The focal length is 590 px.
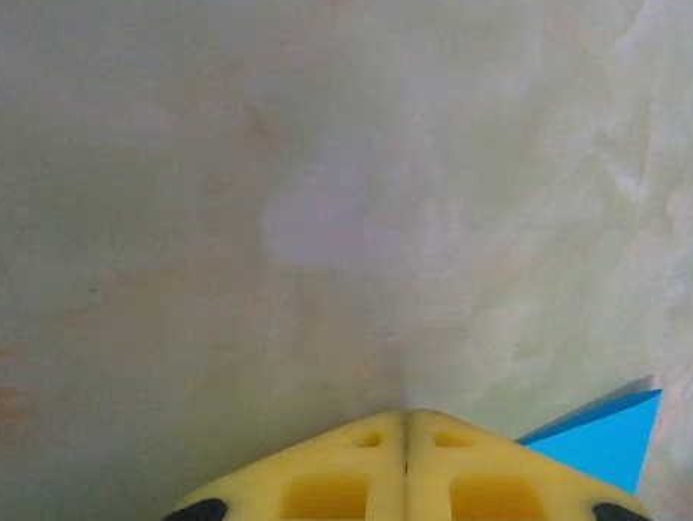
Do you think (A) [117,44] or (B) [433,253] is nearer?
(A) [117,44]

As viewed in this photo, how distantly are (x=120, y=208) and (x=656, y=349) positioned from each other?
0.417 ft

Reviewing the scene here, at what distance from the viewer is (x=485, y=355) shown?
0.102m

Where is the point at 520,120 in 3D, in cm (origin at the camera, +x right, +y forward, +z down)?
(2.7, 8.9, -2.2)

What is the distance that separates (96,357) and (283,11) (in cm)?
4.3

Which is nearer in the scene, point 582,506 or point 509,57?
point 582,506

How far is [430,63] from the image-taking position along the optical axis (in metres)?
0.077

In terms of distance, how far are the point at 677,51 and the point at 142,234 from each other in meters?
0.102

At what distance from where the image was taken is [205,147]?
0.065 m

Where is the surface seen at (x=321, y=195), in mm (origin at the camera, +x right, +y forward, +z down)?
(-3, 75, -8)

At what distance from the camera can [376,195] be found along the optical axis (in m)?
0.079

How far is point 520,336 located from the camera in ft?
0.348

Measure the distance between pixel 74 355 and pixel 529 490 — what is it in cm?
5.3

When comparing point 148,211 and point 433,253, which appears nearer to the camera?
point 148,211

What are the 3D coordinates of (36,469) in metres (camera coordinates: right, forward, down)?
(-0.033, 0.067, 0.022)

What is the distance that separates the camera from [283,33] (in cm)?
6.5

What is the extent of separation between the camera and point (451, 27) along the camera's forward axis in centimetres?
7.7

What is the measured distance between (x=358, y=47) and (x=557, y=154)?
4.4cm

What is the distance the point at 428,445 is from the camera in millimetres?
78

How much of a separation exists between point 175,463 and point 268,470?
12mm

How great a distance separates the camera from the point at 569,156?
0.322 ft
